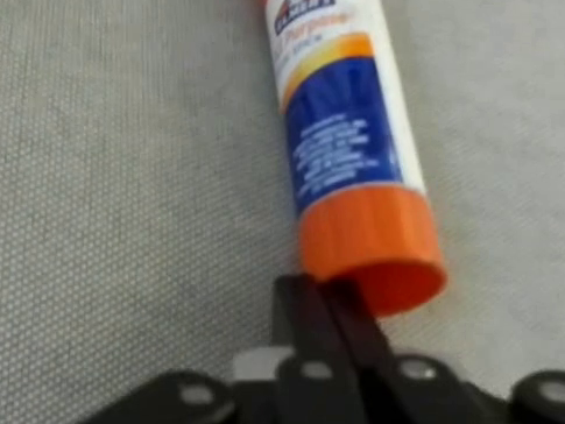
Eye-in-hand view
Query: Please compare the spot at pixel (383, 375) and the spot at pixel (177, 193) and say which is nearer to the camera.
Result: Of the spot at pixel (383, 375) and the spot at pixel (177, 193), the shallower in depth is the spot at pixel (383, 375).
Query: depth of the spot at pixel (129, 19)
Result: The depth of the spot at pixel (129, 19) is 204 mm.
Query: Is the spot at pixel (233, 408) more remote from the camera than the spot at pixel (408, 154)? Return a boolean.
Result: False
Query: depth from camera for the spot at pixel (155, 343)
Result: The picture puts the spot at pixel (155, 343) at a depth of 164 mm.
